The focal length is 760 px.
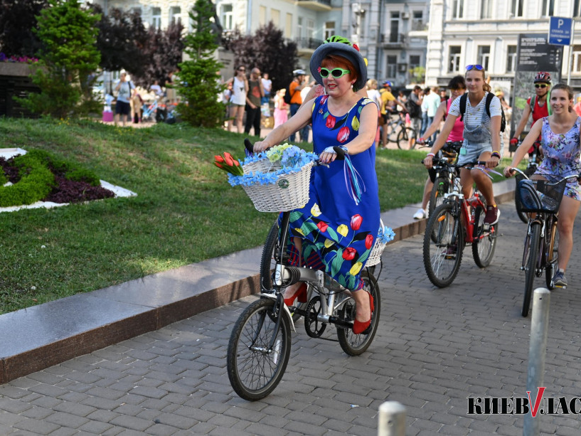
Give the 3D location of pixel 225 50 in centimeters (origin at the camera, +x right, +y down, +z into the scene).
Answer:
(-214, -547, 2482)

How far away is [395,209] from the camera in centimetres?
1134

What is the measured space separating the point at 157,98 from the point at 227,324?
30.1 metres

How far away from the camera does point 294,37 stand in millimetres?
64353

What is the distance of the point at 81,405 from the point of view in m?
4.25

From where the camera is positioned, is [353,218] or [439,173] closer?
[353,218]

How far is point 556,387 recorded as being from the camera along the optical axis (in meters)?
4.89

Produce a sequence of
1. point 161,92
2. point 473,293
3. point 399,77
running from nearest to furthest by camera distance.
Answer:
point 473,293 < point 161,92 < point 399,77

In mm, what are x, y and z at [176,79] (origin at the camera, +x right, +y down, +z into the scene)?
(-2626, -3180, 17364)

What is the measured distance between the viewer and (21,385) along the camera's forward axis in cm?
450

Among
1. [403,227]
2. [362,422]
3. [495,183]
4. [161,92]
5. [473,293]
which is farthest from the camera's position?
[161,92]

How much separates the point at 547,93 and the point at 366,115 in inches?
308

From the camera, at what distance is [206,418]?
164 inches

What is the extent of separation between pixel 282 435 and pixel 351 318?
4.41 ft

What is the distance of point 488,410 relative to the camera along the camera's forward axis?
4503 millimetres

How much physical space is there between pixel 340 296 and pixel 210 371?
985 mm

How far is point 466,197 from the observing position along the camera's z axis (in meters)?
8.24

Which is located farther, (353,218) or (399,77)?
(399,77)

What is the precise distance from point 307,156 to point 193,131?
39.5 feet

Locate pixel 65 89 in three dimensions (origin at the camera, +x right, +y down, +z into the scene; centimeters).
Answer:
(-416, -239, 1397)

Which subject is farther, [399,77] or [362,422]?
[399,77]

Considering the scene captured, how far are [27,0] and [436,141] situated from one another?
69.6 ft

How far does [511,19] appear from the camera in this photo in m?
54.0
